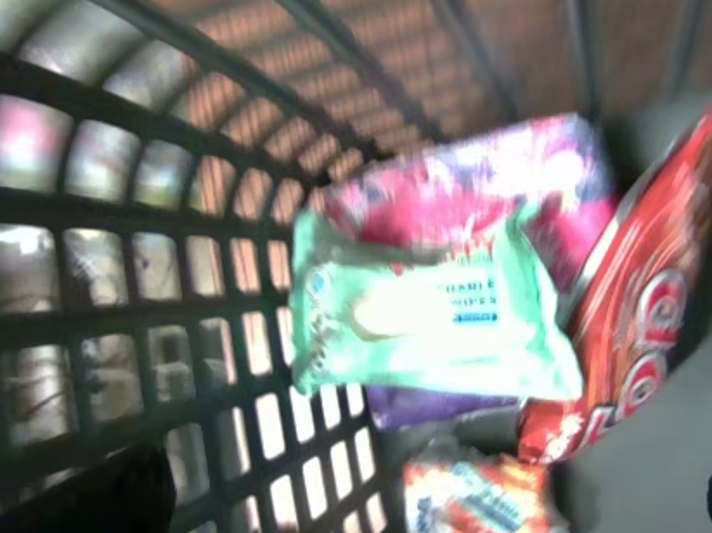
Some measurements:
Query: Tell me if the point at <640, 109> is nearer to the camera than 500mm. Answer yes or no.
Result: Yes.
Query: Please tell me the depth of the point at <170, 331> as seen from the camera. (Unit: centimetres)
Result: 20.8cm.
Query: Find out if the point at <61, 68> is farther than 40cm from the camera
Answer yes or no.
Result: No.
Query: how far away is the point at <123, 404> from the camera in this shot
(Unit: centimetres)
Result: 18.9cm.
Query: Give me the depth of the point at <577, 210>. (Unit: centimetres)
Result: 22.0cm.
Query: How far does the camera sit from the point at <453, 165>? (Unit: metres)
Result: 0.238m.
